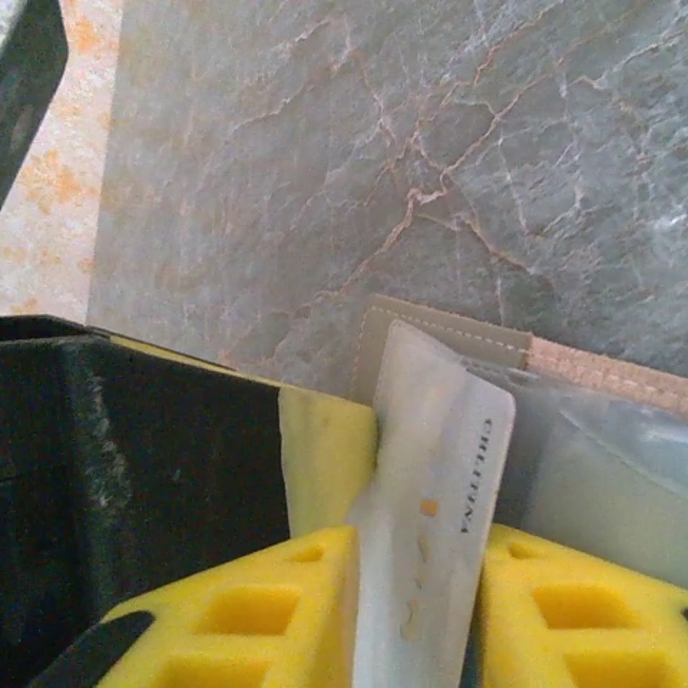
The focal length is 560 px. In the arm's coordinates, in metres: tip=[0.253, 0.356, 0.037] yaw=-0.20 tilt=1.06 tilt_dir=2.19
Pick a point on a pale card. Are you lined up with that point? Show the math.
Pale card: pixel (435, 459)
Spot straight below the gripper: (425, 548)
Offset right in the image: about 0.000 m
Offset up in the image: about 0.014 m
Image right, in the arm's axes = (cos(yaw), sin(yaw)) = (cos(-0.20), sin(-0.20)) = (0.980, -0.199)
Image up, in the arm's axes = (-sin(yaw), cos(yaw)) = (0.199, 0.980)
Move = offset right * image right + offset up * image up = 0.000 * (0.980, -0.199) + 0.014 * (0.199, 0.980) = (0.003, 0.014) m
Target = tip + move = (0.253, 0.356) + (0.003, 0.014) = (0.256, 0.370) m
Distance to move = sqrt(0.003^2 + 0.014^2) = 0.014 m
Lined up (within 0.02 m)? 0.014 < 0.02, so yes
